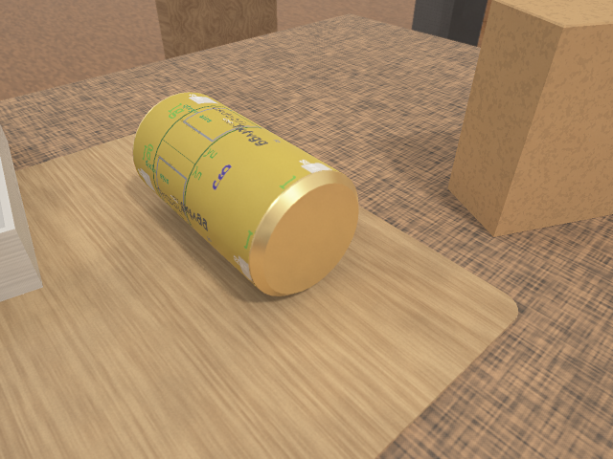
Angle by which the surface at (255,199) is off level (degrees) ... 41
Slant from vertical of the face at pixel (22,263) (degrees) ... 0
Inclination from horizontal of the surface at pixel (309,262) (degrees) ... 90
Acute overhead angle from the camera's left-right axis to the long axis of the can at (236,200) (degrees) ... 49
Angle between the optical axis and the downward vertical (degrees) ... 52
